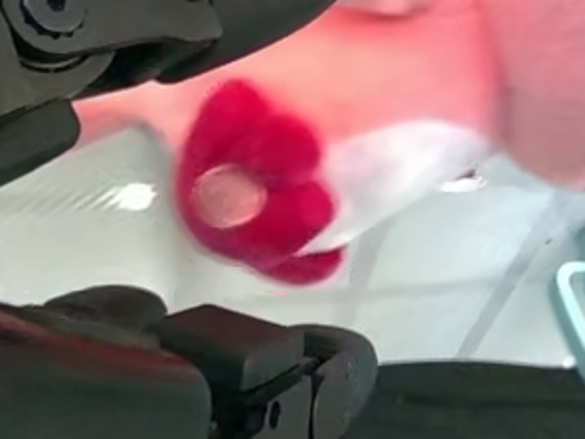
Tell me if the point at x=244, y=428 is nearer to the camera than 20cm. yes
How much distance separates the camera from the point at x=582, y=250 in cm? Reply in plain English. Maybe 40.6cm.
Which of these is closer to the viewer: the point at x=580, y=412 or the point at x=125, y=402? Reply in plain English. The point at x=125, y=402, I think.
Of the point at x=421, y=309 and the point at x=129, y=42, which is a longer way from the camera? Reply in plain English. The more distant is the point at x=421, y=309.
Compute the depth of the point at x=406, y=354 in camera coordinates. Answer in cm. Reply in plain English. Approximately 49.9cm.
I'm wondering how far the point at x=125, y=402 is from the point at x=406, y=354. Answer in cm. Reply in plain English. My estimate is 43.7cm.
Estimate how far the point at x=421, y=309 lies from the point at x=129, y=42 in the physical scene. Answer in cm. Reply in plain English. Looks like 38.2cm.
